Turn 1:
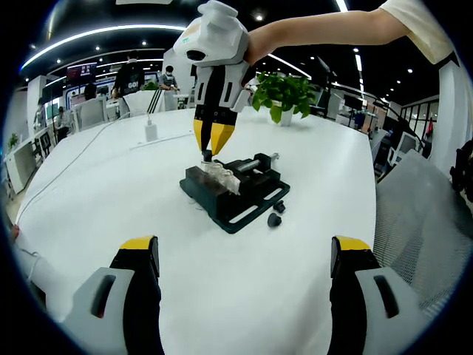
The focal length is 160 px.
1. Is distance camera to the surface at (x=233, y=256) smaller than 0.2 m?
Yes.
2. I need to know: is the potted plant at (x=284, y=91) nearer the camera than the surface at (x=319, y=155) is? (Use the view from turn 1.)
No.
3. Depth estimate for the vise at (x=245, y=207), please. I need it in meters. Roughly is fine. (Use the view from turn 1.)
0.22
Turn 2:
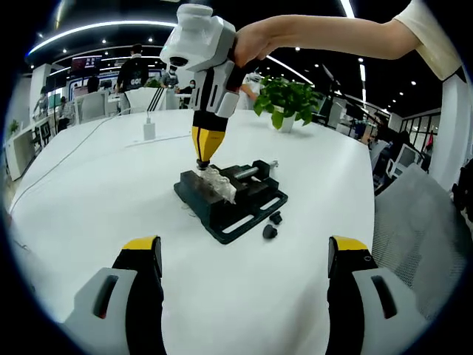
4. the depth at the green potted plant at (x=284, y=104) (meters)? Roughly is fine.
0.68
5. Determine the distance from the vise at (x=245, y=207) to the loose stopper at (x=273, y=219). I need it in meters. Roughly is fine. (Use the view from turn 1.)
0.05
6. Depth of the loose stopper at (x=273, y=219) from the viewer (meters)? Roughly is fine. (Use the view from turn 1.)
0.20
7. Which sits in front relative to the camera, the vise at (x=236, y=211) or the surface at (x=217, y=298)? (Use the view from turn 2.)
surface at (x=217, y=298)
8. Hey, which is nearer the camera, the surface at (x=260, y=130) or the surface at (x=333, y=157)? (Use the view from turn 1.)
surface at (x=333, y=157)
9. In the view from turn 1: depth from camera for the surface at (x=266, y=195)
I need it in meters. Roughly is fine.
0.25
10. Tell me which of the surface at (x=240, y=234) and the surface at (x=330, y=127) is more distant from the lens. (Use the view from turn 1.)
surface at (x=330, y=127)
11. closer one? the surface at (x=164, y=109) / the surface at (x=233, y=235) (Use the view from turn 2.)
surface at (x=233, y=235)
